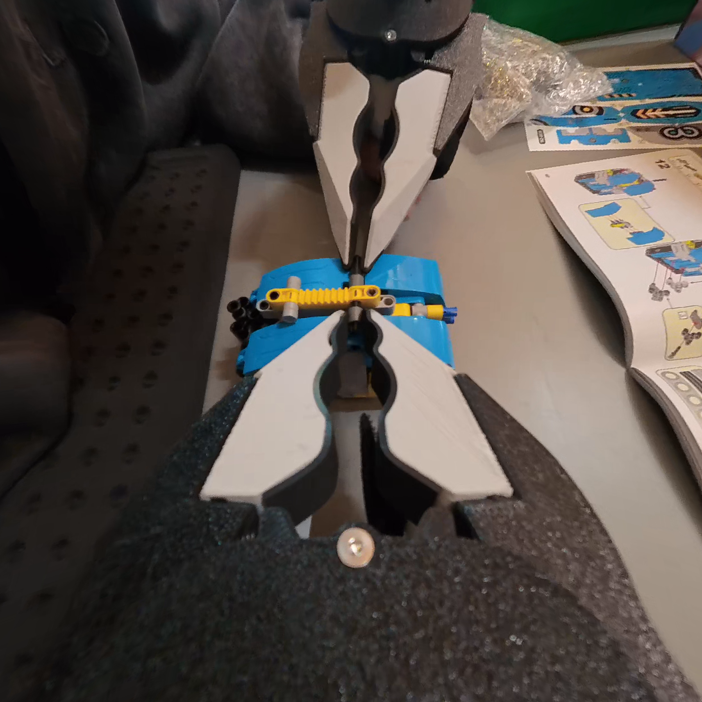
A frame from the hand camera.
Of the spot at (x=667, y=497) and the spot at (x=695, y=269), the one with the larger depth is the spot at (x=695, y=269).
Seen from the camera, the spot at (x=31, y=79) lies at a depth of 183 millimetres.
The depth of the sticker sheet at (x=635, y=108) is 280 millimetres.
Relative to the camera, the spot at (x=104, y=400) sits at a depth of 192 millimetres.
